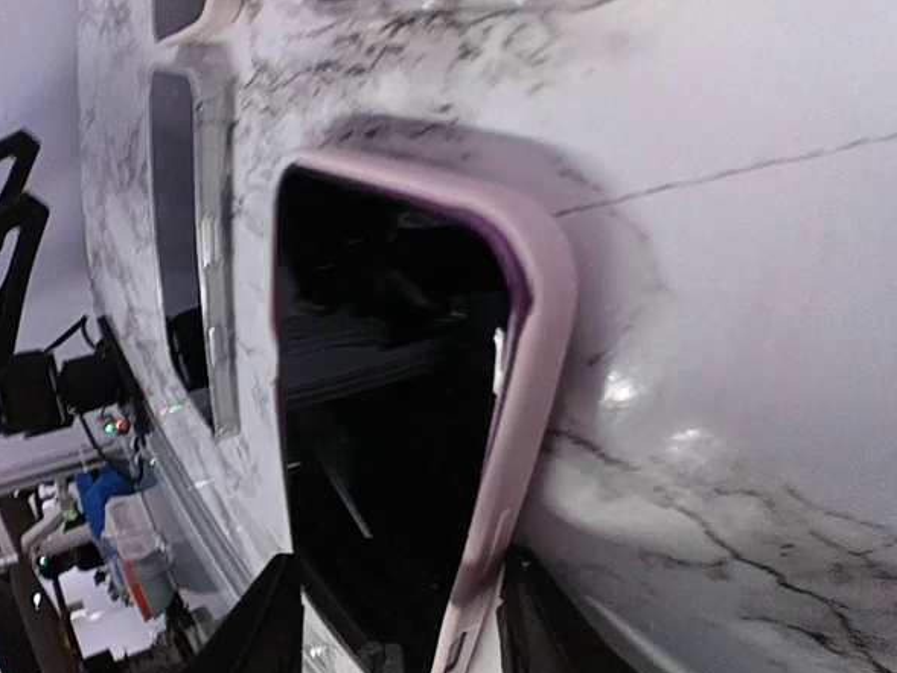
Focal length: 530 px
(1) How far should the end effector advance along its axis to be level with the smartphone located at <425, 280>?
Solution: roughly 0.013 meters
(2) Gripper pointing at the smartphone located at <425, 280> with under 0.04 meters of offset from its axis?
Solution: no
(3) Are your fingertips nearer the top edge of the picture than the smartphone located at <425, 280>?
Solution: no
